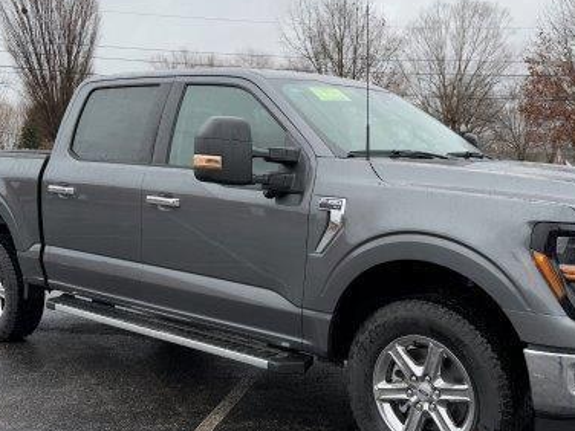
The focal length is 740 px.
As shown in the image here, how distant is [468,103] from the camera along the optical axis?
50983 mm

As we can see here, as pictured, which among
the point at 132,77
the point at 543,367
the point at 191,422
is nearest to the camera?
the point at 543,367

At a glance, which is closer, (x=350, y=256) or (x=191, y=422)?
(x=350, y=256)

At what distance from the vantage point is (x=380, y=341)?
3.55 meters

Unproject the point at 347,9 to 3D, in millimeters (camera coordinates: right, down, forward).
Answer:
(2775, -9404, 34061)

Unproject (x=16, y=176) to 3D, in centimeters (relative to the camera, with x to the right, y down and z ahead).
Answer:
(-202, -29, 569)

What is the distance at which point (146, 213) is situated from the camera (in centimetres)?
460

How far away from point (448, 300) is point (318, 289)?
0.67 m

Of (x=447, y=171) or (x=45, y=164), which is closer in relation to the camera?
(x=447, y=171)

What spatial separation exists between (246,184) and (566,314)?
172 cm

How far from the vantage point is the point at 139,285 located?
184 inches

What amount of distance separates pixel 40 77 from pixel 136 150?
30698mm

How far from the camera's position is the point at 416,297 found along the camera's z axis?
358cm

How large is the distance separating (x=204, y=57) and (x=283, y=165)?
5282cm

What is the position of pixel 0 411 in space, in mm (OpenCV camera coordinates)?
(-1710, 1175, 4540)

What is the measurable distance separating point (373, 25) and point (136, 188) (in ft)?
114

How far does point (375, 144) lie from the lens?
13.6 ft

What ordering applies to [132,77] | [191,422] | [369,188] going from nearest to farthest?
[369,188], [191,422], [132,77]

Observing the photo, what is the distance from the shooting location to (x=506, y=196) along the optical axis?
3.20m

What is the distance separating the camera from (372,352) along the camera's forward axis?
11.7 ft

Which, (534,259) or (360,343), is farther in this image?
(360,343)

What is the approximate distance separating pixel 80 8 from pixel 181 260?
31.5 m

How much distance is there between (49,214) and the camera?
538 cm
